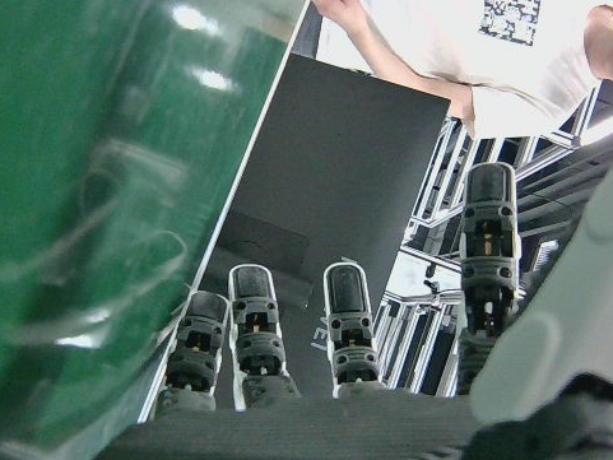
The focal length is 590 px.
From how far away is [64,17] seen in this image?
6.8cm

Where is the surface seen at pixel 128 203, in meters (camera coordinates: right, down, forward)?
(-0.035, -0.005, 0.116)

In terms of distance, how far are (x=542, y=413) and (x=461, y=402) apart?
3.2 centimetres

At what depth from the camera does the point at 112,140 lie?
9.7 centimetres

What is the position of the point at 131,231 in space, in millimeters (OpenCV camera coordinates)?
(-37, 0, 125)

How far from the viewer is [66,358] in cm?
11.4

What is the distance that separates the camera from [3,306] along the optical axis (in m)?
0.080

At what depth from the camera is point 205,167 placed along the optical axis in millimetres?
187

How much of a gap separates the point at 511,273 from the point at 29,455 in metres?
0.140

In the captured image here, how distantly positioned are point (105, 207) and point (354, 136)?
60.2 cm

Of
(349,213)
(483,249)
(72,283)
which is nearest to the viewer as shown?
(72,283)

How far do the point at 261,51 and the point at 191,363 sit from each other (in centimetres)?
11.0

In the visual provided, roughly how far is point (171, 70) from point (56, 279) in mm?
44

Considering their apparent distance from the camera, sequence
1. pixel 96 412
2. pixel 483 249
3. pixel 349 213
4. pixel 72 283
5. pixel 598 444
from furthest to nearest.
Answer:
pixel 349 213 > pixel 483 249 > pixel 96 412 > pixel 72 283 > pixel 598 444

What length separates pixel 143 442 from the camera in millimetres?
84

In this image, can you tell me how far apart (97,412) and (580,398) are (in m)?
0.126

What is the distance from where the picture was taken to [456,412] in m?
0.093

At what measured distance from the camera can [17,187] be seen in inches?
2.85

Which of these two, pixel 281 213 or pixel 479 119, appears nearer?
pixel 281 213

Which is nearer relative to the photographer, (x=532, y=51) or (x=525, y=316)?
(x=525, y=316)

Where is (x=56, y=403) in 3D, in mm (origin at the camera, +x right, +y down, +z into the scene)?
(-50, 35, 118)

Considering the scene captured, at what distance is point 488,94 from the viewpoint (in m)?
1.150
